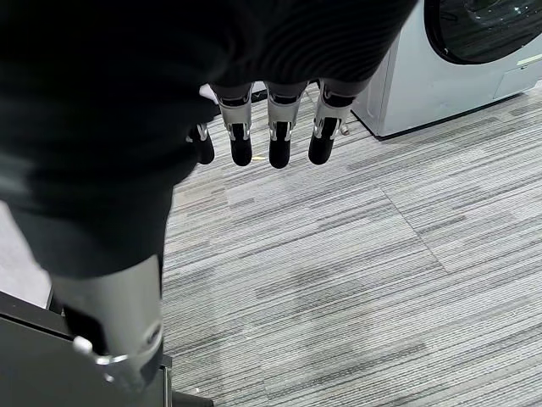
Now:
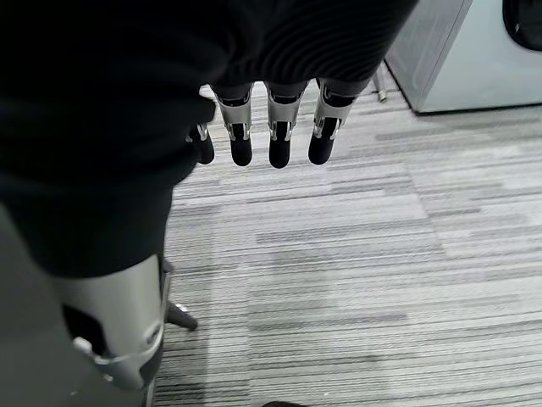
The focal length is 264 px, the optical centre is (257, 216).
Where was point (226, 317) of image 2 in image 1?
[242, 389]
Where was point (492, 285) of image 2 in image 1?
[500, 291]
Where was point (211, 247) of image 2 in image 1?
[212, 313]
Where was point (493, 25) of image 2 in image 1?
[425, 50]
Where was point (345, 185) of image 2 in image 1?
[330, 220]
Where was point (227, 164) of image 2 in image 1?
[213, 223]
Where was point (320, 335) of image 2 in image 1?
[343, 387]
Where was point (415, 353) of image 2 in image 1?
[444, 383]
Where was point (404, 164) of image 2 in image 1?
[381, 188]
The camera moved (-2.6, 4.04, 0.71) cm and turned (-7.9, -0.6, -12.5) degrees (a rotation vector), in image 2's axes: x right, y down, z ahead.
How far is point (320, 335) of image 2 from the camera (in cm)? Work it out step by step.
In image 1: (343, 387)
Lens distortion: small
With the camera's turn undone = (343, 387) rotated by (7.9, 0.6, 12.5) degrees = (307, 353)
Shift in y = 353 - 335 = 18 px
Pixels from centre = 353 - 216 = 137 px
Depth = (focal length * move down - pixels from centre * move ahead) / shift = (264 * 4.04 - 137 * 0.71) / 18 = (1066.56 - 97.27) / 18 = 969.29 / 18 = 53.8 cm
